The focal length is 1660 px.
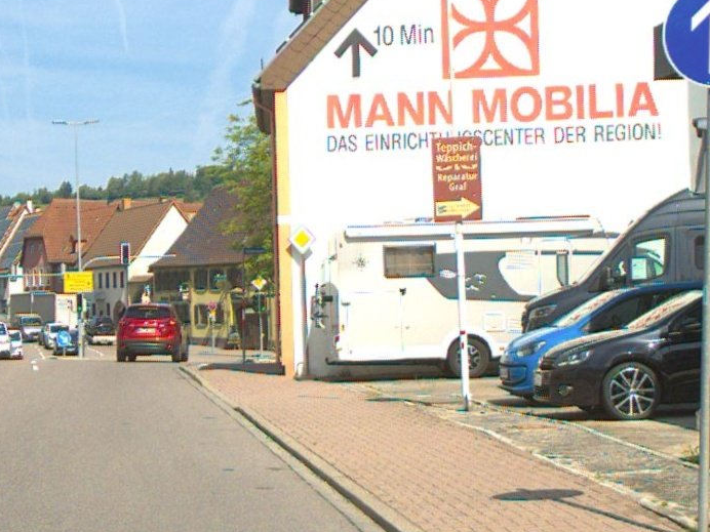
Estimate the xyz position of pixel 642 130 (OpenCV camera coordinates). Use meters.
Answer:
(5.66, -2.54, 33.69)

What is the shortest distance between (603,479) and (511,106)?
21326mm

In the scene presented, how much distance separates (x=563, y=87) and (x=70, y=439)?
1723 cm

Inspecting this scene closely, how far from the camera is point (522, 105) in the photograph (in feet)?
110

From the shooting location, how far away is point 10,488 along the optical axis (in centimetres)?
1368

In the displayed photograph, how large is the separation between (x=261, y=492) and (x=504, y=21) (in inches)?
857

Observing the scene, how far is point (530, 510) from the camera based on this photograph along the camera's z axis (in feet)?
38.3

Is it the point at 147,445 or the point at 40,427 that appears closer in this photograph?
the point at 147,445

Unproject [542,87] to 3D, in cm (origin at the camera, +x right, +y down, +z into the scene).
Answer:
(368, -338, 3364)

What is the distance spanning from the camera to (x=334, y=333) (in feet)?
103

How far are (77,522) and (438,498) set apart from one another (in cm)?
279

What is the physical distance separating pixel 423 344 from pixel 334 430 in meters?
11.6

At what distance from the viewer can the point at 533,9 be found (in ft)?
110

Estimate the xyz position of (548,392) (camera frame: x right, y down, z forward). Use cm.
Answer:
(222, 140, 1949)

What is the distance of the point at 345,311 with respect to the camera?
30.5 metres

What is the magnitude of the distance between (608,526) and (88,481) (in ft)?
17.8

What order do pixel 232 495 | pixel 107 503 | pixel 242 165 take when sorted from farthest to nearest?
pixel 242 165
pixel 232 495
pixel 107 503

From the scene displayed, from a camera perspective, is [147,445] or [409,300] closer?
[147,445]

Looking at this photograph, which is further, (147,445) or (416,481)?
(147,445)

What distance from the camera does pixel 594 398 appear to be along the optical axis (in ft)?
63.1

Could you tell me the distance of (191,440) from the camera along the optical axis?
19212 mm

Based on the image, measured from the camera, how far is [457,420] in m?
19.2

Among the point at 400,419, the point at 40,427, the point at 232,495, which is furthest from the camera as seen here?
the point at 40,427
